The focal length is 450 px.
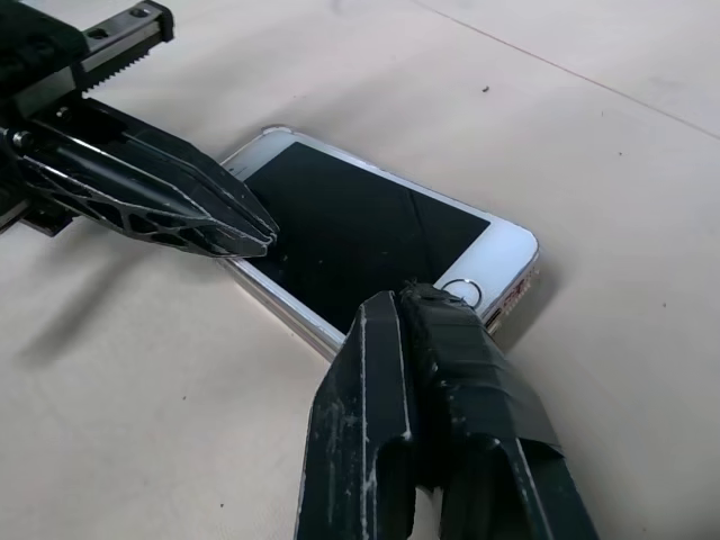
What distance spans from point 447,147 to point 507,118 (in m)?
0.03

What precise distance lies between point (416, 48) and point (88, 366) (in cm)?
19.6

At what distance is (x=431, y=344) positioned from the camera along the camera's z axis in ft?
0.23

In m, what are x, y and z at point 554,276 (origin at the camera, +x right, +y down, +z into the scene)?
(0.057, 0.002, 0.126)

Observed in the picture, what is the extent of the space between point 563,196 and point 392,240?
0.207 ft

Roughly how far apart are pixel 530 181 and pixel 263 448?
12.0 centimetres

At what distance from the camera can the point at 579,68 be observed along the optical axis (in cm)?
19.2

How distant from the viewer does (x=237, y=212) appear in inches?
4.83

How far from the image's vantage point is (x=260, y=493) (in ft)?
0.34

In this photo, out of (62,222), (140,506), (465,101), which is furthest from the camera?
(465,101)

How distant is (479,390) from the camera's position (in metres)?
0.06

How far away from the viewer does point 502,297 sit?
0.11 meters

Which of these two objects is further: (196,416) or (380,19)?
(380,19)

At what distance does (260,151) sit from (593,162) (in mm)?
120

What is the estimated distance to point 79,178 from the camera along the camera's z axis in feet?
0.37

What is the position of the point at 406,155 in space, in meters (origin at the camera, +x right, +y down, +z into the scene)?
(0.020, -0.044, 0.171)

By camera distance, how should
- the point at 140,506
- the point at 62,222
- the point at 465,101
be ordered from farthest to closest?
the point at 465,101, the point at 62,222, the point at 140,506

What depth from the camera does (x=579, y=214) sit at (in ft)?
0.46

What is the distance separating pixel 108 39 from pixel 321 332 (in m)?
0.10

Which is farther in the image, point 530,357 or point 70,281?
point 70,281

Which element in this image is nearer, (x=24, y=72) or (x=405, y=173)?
(x=24, y=72)

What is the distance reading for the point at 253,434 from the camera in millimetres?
113

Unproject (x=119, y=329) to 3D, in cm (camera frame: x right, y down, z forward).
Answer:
(-7.5, 1.9, 14.1)
